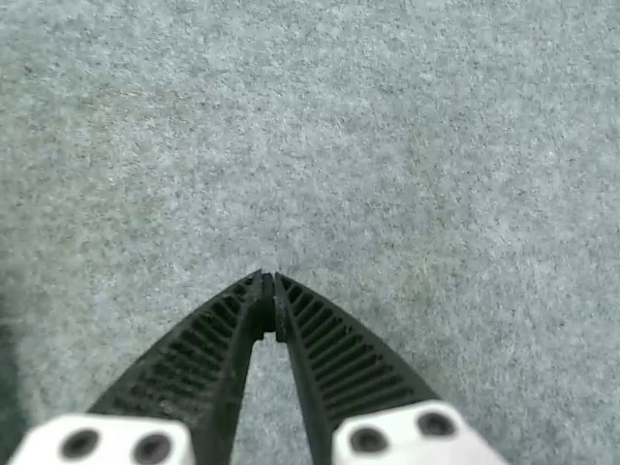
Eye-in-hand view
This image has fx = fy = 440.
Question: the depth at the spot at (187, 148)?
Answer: 19cm

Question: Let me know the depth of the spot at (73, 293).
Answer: 17cm

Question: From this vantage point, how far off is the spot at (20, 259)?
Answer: 17cm

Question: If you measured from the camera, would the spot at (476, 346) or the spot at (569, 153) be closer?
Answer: the spot at (476, 346)

